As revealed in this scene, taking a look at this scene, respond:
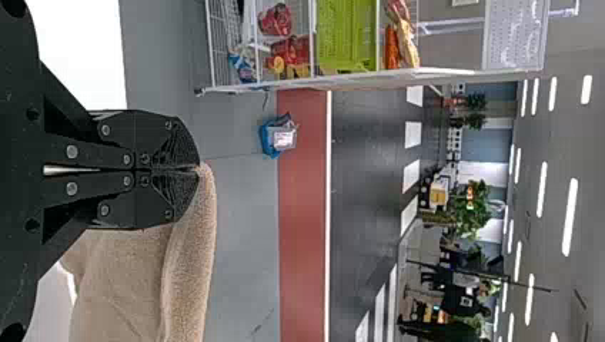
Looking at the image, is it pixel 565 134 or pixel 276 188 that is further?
pixel 565 134

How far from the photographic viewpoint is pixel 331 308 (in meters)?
3.324

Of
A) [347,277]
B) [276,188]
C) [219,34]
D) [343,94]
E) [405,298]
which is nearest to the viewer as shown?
[219,34]

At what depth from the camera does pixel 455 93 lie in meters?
10.616

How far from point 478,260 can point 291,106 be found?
19.907 ft

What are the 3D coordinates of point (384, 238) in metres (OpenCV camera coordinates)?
(1.364, 1.153, 5.141)

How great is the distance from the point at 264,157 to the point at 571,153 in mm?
5654

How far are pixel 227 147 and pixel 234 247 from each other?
2.016 ft

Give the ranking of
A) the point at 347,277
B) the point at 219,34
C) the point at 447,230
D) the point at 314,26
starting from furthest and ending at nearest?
the point at 447,230, the point at 347,277, the point at 219,34, the point at 314,26

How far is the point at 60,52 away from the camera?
38.0cm

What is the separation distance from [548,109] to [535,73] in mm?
6340

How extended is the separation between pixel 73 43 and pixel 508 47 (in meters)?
1.349

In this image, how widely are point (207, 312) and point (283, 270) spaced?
866 millimetres

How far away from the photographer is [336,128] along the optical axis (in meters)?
3.143

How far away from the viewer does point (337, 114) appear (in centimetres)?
314.6

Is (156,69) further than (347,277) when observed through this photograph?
No

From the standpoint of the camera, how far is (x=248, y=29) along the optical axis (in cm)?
165.9

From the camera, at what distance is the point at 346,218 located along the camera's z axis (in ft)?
11.592

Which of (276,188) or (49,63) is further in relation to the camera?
(276,188)

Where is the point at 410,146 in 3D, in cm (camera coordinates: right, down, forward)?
(230.3, -50.5, 660.7)

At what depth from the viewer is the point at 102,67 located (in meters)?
0.422

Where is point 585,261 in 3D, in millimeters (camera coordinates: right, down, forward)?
(3872, 1260, 4188)

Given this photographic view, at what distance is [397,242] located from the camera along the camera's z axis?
6014 mm
